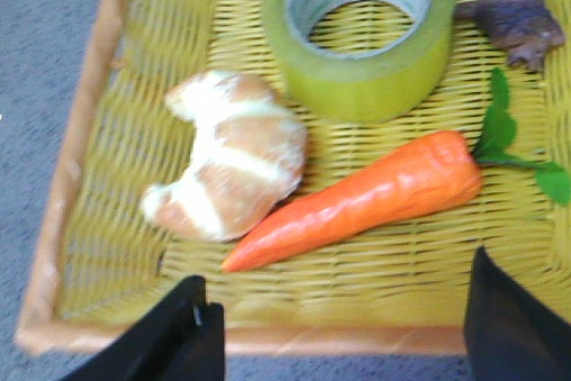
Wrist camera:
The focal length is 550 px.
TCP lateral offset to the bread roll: left: 1.8 inches
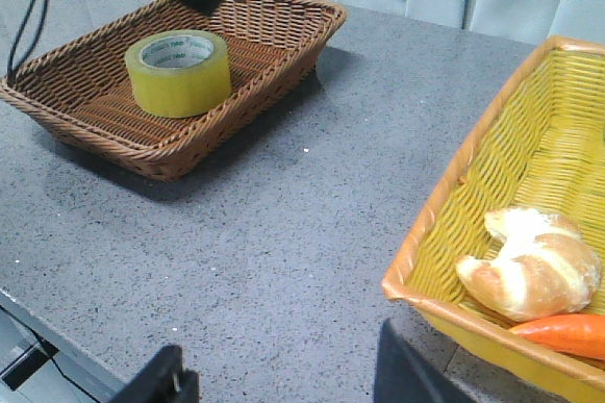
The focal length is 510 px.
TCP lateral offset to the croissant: right: 6.6 inches
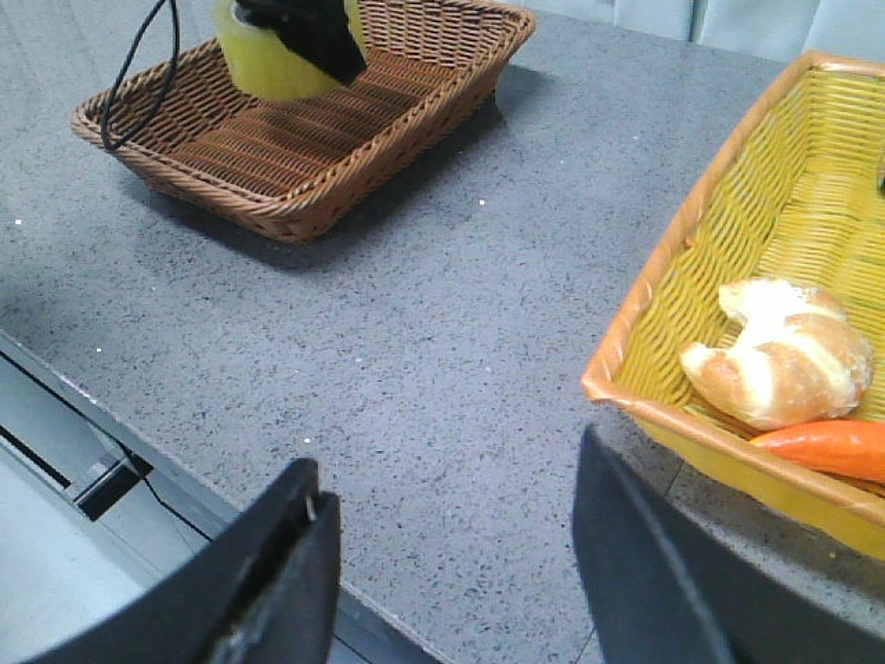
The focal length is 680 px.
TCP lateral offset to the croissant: right: 6.5 inches
